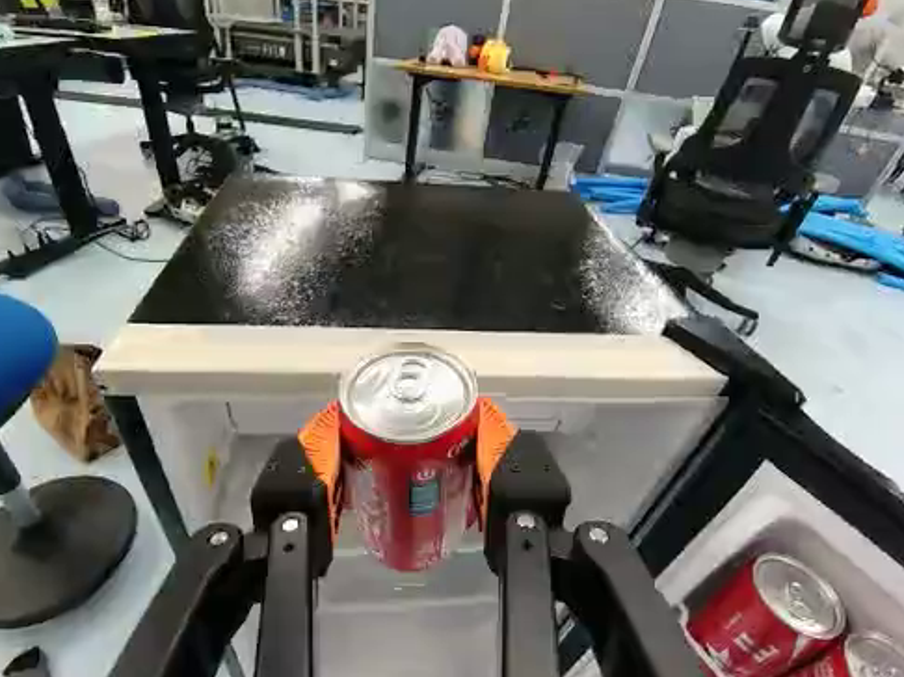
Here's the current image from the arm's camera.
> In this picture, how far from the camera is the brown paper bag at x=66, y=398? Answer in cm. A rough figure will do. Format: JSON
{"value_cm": 108}
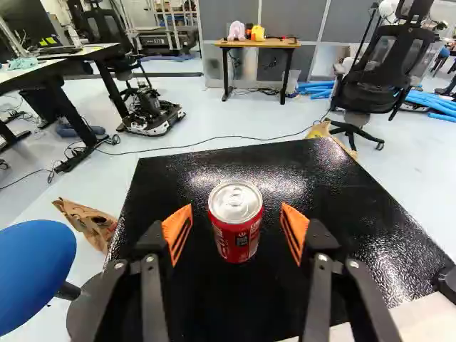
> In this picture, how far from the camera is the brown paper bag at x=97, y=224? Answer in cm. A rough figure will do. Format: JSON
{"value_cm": 81}
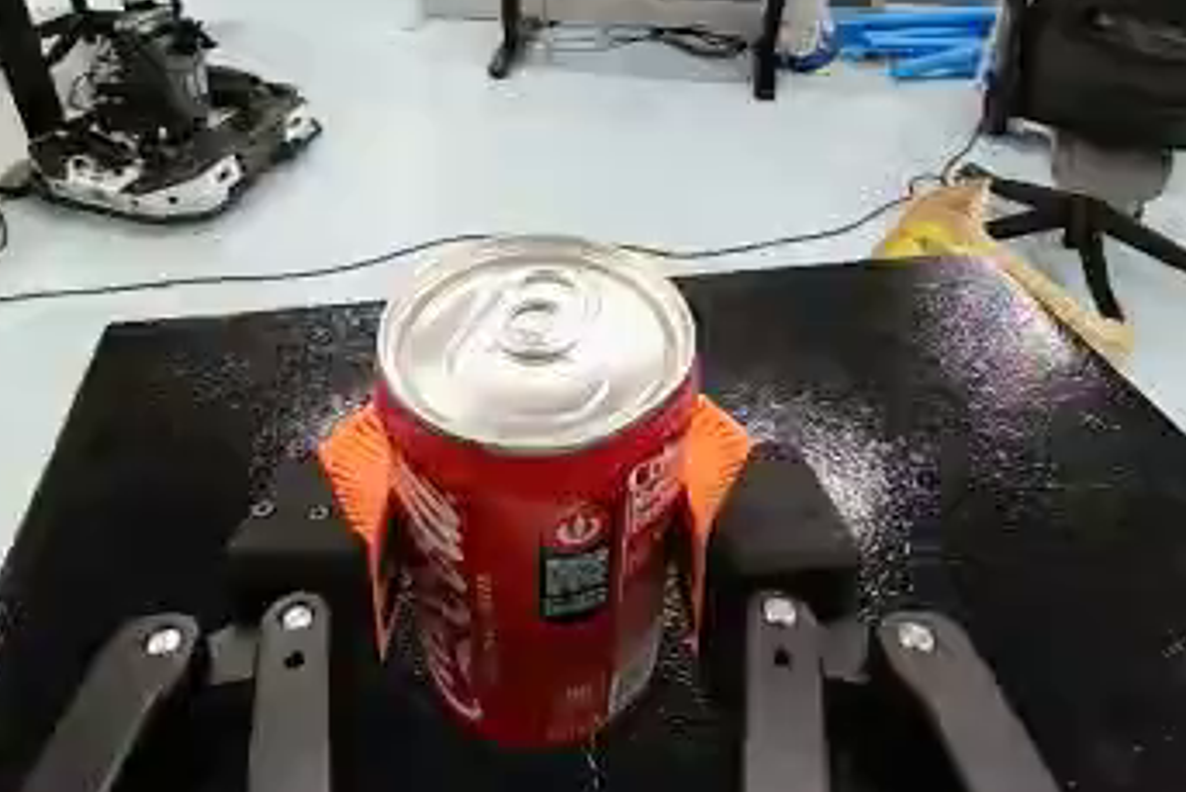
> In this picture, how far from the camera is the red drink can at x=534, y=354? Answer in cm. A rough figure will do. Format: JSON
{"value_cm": 14}
